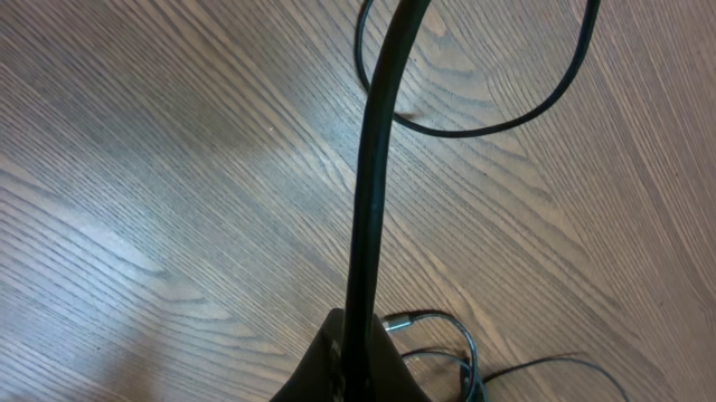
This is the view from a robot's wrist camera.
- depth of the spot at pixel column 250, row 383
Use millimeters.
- 342 mm
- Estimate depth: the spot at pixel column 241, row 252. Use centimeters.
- 29.4 cm
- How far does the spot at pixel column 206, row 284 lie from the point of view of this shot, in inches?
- 11.7 in
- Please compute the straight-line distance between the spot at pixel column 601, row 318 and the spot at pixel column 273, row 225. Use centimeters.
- 38.5 cm
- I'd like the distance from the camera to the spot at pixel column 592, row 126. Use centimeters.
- 32.2 cm
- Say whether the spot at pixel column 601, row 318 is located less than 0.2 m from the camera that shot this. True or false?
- false
